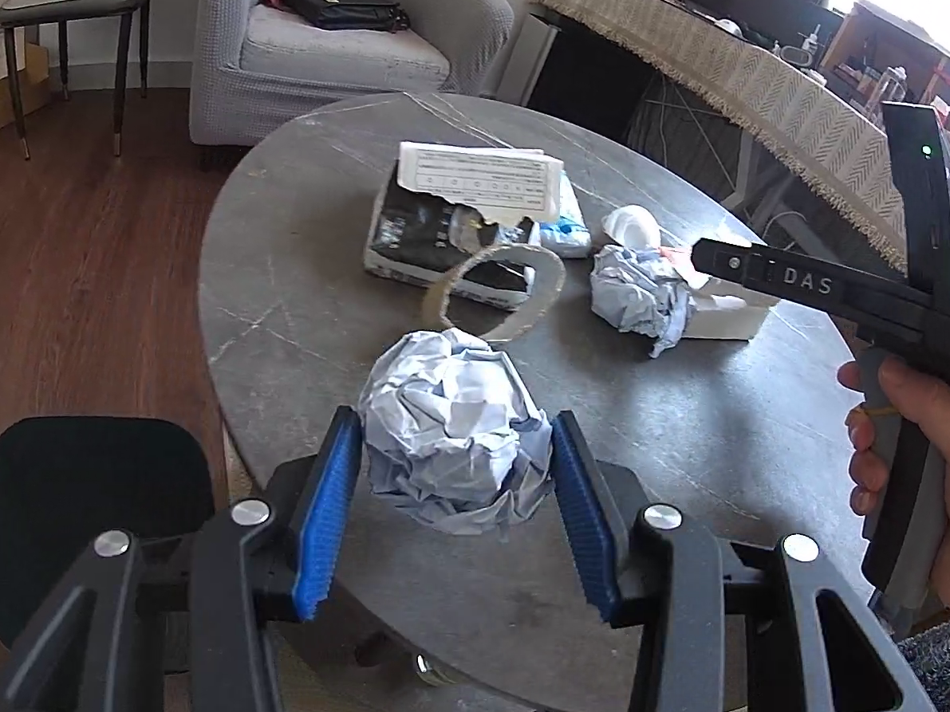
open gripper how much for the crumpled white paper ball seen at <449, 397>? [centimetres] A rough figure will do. 4
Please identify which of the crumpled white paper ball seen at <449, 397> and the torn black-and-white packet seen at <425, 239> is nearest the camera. crumpled white paper ball
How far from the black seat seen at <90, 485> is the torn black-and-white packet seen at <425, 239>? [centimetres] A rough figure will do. 43
